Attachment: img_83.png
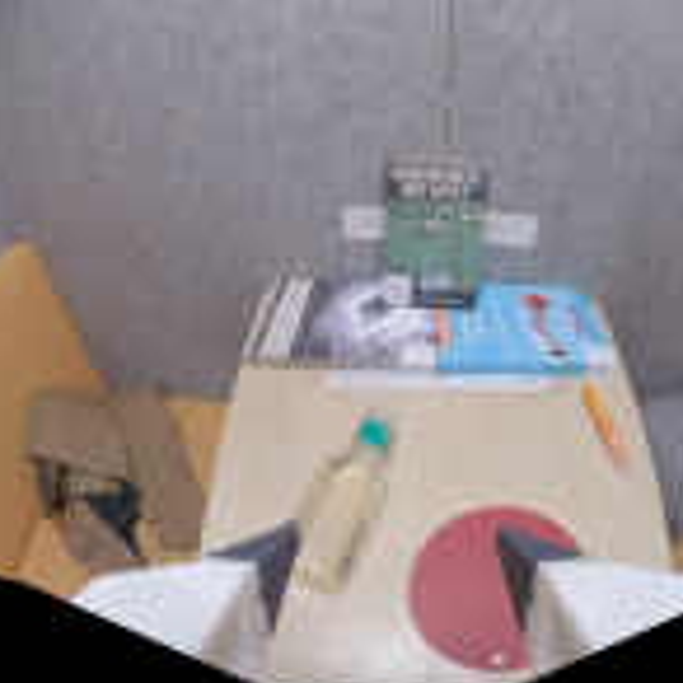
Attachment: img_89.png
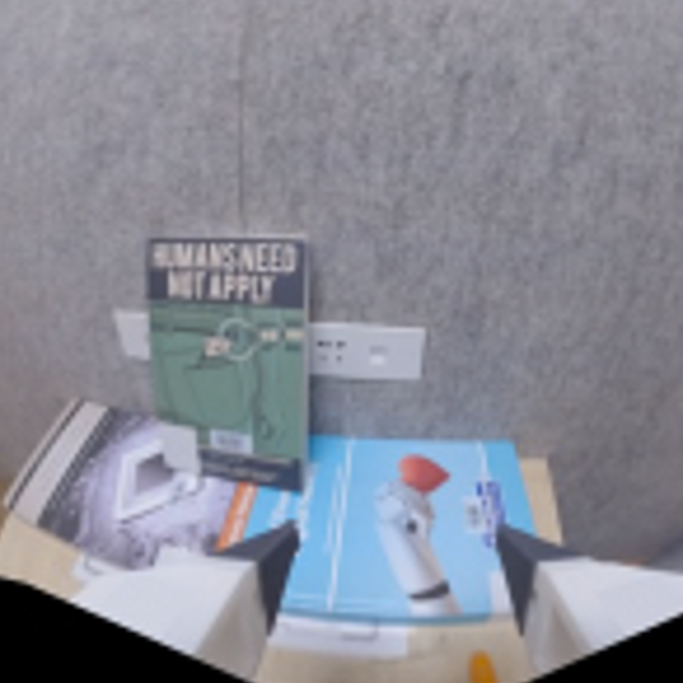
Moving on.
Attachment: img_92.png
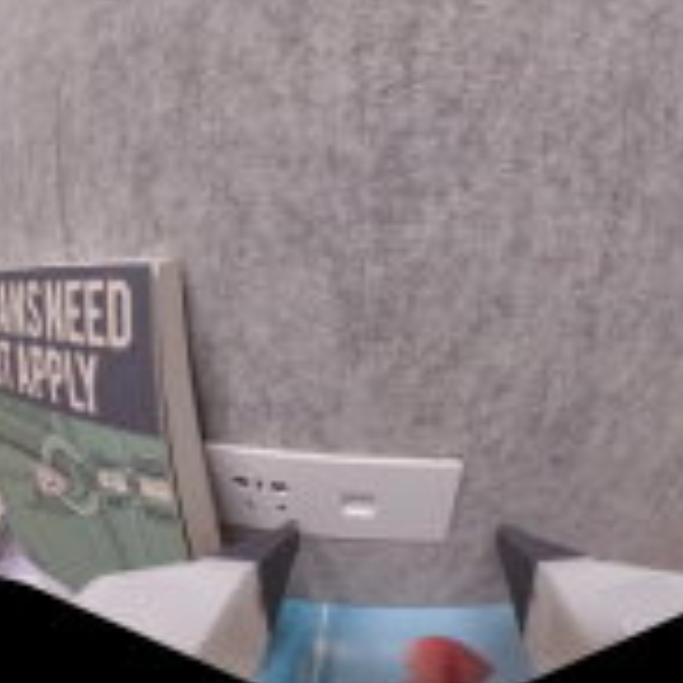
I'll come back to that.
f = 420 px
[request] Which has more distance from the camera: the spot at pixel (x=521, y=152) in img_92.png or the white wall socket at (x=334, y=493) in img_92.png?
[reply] Farther: the white wall socket at (x=334, y=493) in img_92.png
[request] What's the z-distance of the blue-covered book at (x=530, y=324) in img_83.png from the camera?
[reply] Roughly 54.5 cm.
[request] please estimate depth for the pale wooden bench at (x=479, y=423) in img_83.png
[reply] The pale wooden bench at (x=479, y=423) in img_83.png sits about 46.5 cm away.
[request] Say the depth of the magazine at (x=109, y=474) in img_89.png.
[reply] 34.2 cm.
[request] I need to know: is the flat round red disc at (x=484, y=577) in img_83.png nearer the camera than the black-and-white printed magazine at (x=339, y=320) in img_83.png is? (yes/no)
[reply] Yes.
